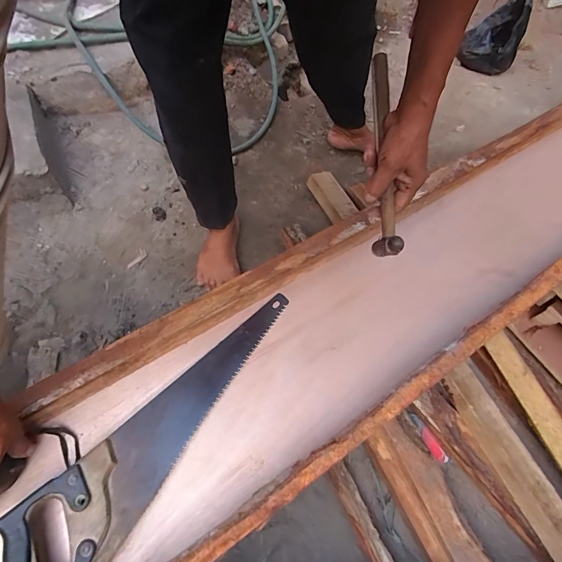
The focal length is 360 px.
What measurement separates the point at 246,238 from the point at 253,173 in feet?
0.73

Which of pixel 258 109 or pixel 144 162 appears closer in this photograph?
pixel 144 162

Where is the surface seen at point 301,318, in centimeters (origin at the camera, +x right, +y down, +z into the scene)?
(3.6, 6.5, 62.8)

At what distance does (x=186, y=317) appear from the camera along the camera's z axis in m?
0.56

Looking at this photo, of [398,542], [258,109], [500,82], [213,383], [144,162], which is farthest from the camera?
[500,82]

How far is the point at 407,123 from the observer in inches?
18.00

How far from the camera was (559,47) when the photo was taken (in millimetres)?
1465

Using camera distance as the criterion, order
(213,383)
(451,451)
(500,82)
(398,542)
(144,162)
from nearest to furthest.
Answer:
(213,383) → (398,542) → (451,451) → (144,162) → (500,82)

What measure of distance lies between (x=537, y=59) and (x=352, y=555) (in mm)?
1777

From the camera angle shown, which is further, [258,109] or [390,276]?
[258,109]

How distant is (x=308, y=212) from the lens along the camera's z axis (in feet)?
3.25

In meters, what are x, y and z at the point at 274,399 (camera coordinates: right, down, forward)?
(-0.010, 0.185, 0.561)

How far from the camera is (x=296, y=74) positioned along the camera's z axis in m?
1.42

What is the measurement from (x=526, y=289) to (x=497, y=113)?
94.9 cm

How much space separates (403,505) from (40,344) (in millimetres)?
766

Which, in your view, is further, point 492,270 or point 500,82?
point 500,82

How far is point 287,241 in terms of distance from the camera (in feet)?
2.73

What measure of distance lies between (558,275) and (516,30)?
1085 mm

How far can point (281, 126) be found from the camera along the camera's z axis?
1112mm

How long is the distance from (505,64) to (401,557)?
5.116 feet

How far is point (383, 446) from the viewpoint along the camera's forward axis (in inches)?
26.07

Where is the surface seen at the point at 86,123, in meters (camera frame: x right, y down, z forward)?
(-0.543, -0.439, 1.002)

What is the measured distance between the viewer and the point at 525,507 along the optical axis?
2.050 feet
